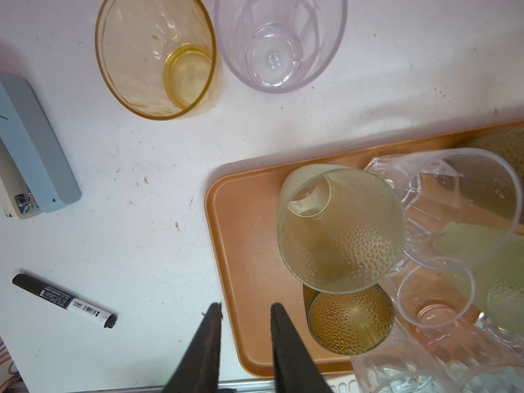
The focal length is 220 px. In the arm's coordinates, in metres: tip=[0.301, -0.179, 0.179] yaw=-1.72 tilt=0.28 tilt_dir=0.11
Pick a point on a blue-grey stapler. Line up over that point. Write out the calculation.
Blue-grey stapler: pixel (26, 165)
Where the gripper would land: (253, 209)
Gap right in the image ~ -0.241 m
Gap up in the image ~ 0.049 m
Image right, in the arm's axes = (cos(yaw), sin(yaw)) = (cos(-1.72), sin(-1.72)) = (-0.149, -0.989)
Image up, in the arm's axes = (-sin(yaw), cos(yaw)) = (0.989, -0.149)
Move = gap right * image right + gap up * image up = -0.241 * (-0.149, -0.989) + 0.049 * (0.989, -0.149) = (0.084, 0.231) m
Target = tip + move = (0.301, -0.179) + (0.084, 0.231) = (0.385, 0.052) m
Length of the move = sqrt(0.084**2 + 0.231**2) = 0.246 m
Lined up to begin with (within 0.02 m)? 0.246 >= 0.02, so no
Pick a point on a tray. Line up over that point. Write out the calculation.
Tray: pixel (259, 283)
Where the gripper would land: (253, 209)
Gap right in the image ~ 0.010 m
Gap up in the image ~ -0.091 m
Image right, in the arm's axes = (cos(yaw), sin(yaw)) = (cos(-1.72), sin(-1.72)) = (-0.149, -0.989)
Image up, in the arm's axes = (-sin(yaw), cos(yaw)) = (0.989, -0.149)
Move = gap right * image right + gap up * image up = 0.010 * (-0.149, -0.989) + (-0.091) * (0.989, -0.149) = (-0.091, 0.004) m
Target = tip + move = (0.301, -0.179) + (-0.091, 0.004) = (0.210, -0.175) m
Length of the move = sqrt((-0.091)**2 + 0.004**2) = 0.091 m
Lined up to begin with (within 0.02 m)? 0.091 >= 0.02, so no
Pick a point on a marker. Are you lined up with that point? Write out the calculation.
Marker: pixel (57, 296)
Where the gripper would land: (253, 209)
Gap right in the image ~ -0.265 m
Gap up in the image ~ -0.120 m
Image right, in the arm's axes = (cos(yaw), sin(yaw)) = (cos(-1.72), sin(-1.72)) = (-0.149, -0.989)
Image up, in the arm's axes = (-sin(yaw), cos(yaw)) = (0.989, -0.149)
Move = gap right * image right + gap up * image up = -0.265 * (-0.149, -0.989) + (-0.120) * (0.989, -0.149) = (-0.079, 0.280) m
Target = tip + move = (0.301, -0.179) + (-0.079, 0.280) = (0.222, 0.101) m
Length of the move = sqrt((-0.079)**2 + 0.280**2) = 0.291 m
Lined up (within 0.02 m)? 0.291 >= 0.02, so no
